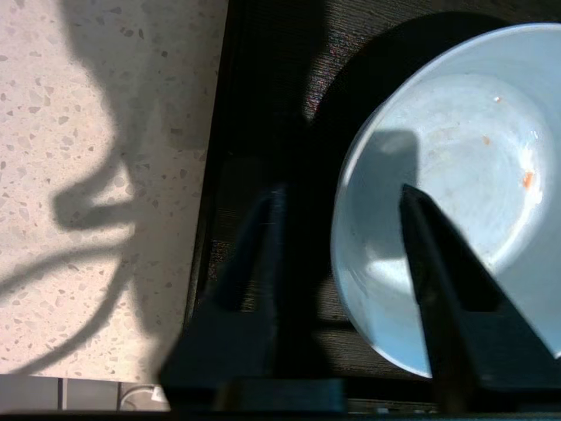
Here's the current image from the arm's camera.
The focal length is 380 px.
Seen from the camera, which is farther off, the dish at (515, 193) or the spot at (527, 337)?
the dish at (515, 193)
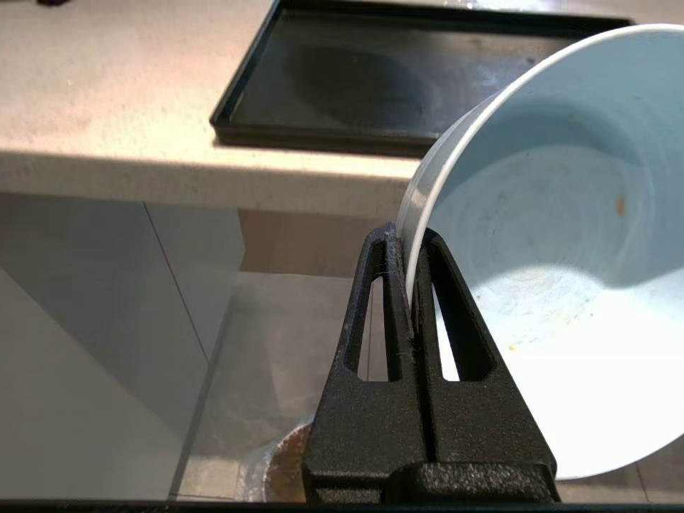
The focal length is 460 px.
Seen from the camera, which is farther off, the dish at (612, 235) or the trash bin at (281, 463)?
the trash bin
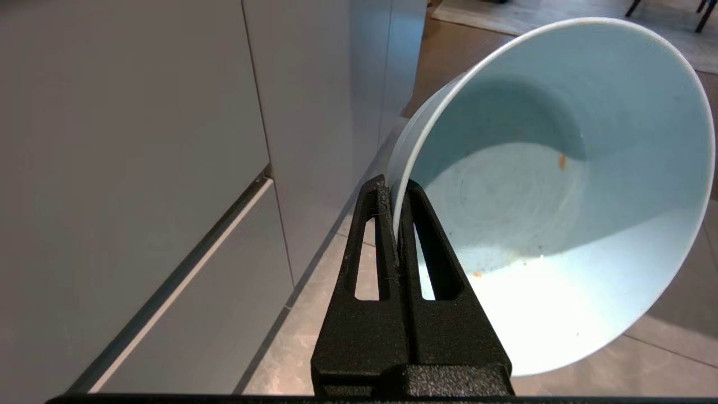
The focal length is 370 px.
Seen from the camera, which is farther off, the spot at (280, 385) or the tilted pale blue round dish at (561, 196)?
the spot at (280, 385)
